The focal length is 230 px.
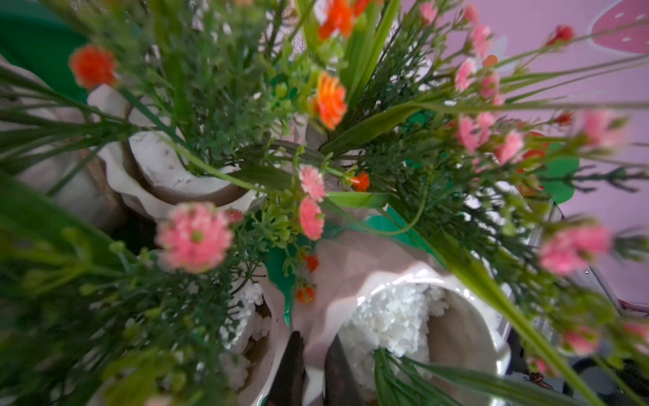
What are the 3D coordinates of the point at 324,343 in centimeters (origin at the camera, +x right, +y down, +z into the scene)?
(0.2, 4.2, 7.6)

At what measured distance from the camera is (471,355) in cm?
9.8

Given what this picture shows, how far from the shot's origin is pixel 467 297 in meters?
0.09

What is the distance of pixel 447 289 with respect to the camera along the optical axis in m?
0.10

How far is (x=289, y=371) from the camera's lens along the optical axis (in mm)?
69

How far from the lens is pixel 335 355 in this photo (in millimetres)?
76

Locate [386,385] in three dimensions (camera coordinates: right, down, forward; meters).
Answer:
(0.028, 0.065, 0.090)

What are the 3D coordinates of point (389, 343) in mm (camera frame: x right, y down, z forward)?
(32, 56, 101)

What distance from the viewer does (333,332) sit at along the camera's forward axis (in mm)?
77

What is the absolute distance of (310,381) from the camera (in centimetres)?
7.4

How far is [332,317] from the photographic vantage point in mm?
77

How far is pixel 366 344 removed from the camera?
0.329ft
